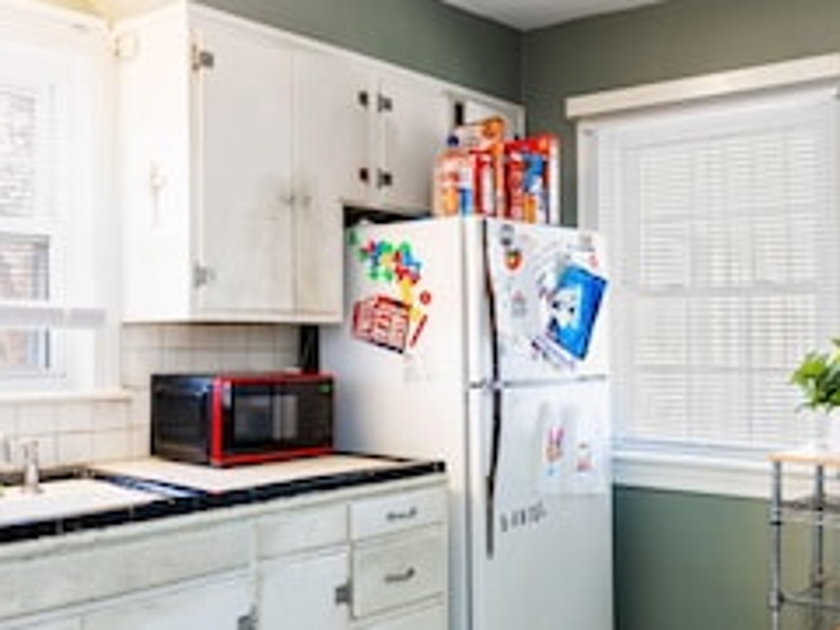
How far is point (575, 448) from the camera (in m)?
3.366
